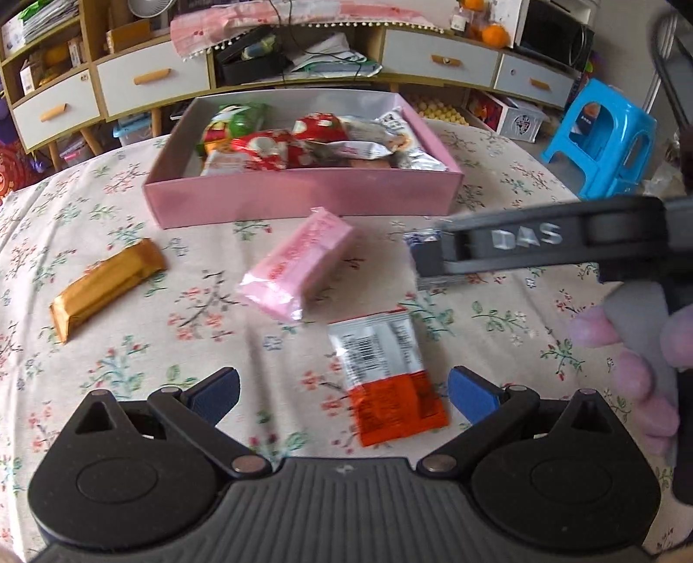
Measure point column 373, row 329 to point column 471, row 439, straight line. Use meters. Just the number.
0.121

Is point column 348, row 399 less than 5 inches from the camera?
Nope.

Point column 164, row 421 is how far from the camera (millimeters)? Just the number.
70

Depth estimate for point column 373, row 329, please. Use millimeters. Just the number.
184

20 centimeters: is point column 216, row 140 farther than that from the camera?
Yep.

